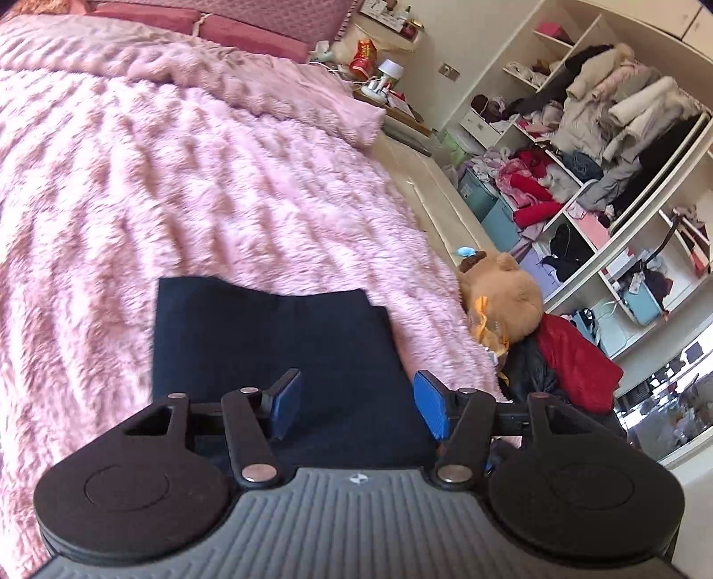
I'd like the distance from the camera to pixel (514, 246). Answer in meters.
1.86 m
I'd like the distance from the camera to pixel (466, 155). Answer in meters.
2.29 m
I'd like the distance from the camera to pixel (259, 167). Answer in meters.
0.46 m
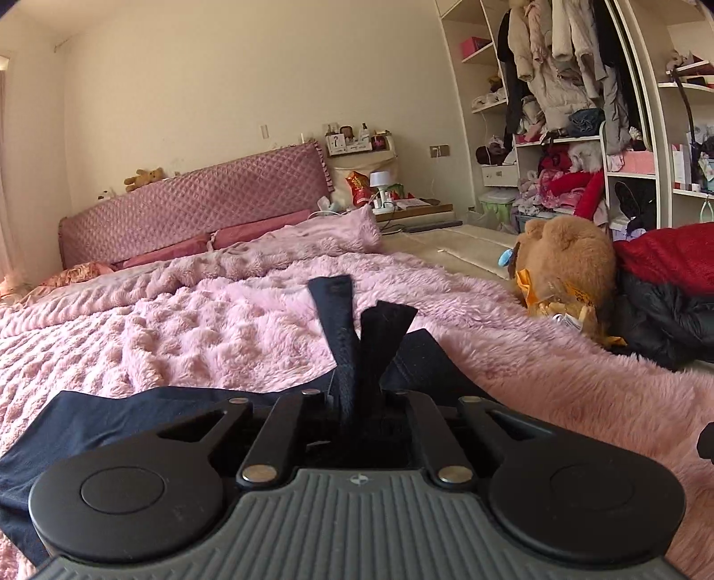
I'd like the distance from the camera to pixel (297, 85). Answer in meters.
2.07 m
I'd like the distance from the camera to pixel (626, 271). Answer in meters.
0.35 m
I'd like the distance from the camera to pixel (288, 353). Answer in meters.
0.37 m
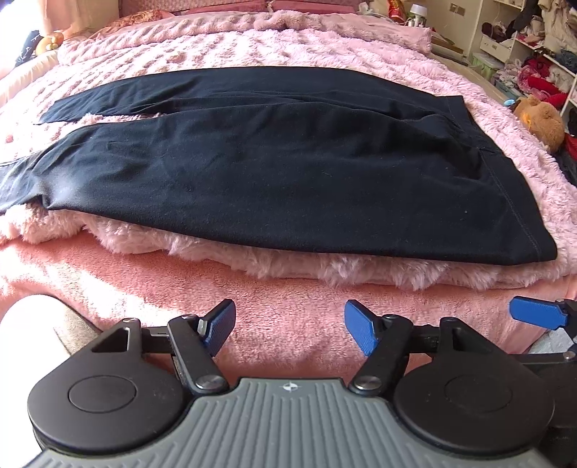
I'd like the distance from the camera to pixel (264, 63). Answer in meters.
0.48 m
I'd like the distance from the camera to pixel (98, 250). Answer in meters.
0.24 m
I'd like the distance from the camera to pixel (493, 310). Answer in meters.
0.21 m
